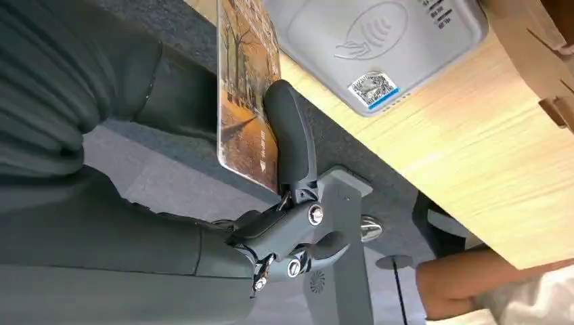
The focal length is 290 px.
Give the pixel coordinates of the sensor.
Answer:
(379, 40)

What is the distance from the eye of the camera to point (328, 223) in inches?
51.46

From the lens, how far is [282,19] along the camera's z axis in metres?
0.152

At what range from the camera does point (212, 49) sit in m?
0.962

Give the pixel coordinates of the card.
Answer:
(247, 88)
